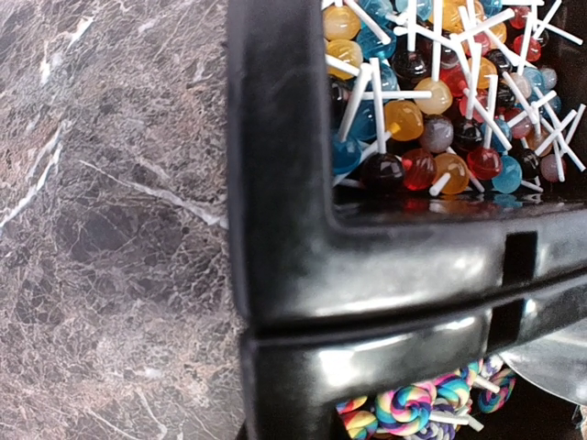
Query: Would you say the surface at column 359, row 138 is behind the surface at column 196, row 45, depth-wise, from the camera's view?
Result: nope
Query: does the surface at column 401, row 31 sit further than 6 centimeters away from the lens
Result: yep
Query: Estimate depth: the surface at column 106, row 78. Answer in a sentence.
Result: From the viewpoint of this photo, the surface at column 106, row 78 is 12.2 centimeters away.
